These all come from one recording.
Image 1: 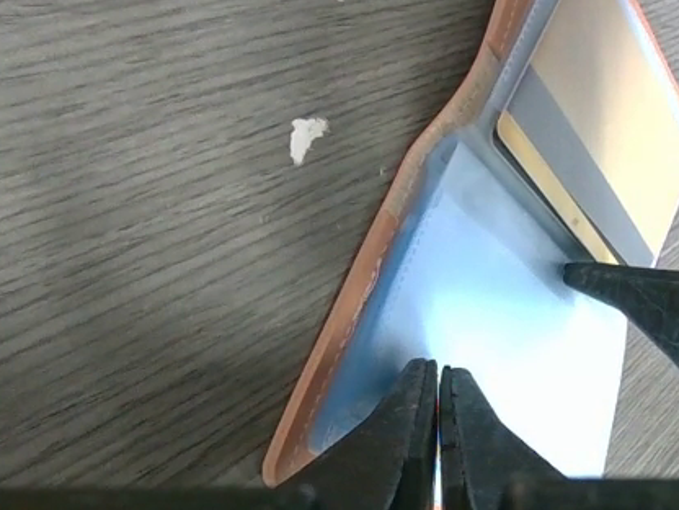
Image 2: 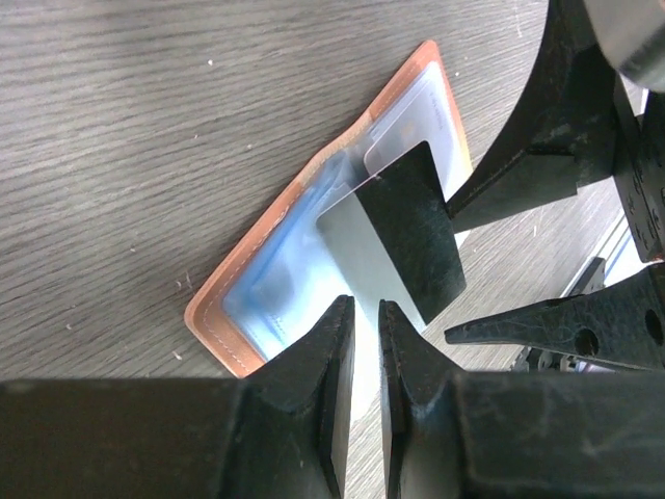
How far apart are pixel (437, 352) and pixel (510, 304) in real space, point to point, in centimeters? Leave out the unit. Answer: 25.6
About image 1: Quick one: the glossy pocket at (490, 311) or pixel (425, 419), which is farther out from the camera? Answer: glossy pocket at (490, 311)
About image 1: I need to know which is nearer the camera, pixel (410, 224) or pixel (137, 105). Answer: pixel (137, 105)
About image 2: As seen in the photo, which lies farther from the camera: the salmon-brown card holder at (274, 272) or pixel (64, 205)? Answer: salmon-brown card holder at (274, 272)
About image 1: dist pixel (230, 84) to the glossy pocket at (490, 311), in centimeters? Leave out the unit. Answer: 8.0
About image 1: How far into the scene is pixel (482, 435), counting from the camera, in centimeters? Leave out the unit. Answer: 10.0
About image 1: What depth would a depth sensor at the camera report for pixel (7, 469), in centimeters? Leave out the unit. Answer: 10.6
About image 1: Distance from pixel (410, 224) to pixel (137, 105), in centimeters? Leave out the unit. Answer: 5.9
